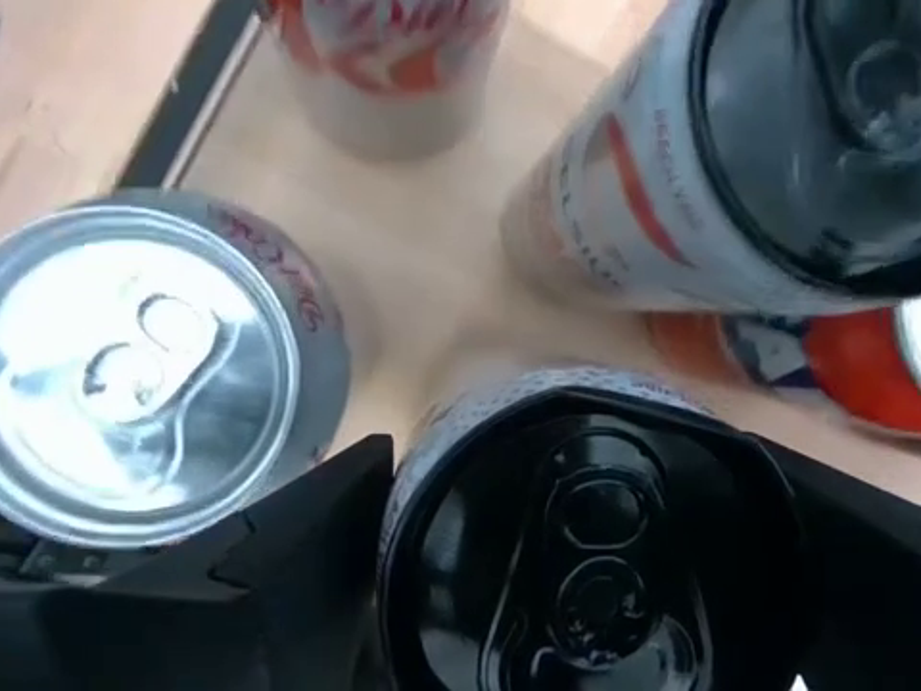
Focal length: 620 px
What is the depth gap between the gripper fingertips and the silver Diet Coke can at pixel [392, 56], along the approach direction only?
4.6 centimetres
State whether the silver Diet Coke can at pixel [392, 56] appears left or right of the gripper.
left
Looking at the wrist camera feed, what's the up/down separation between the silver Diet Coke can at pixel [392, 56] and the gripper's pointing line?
up: 6.7 centimetres
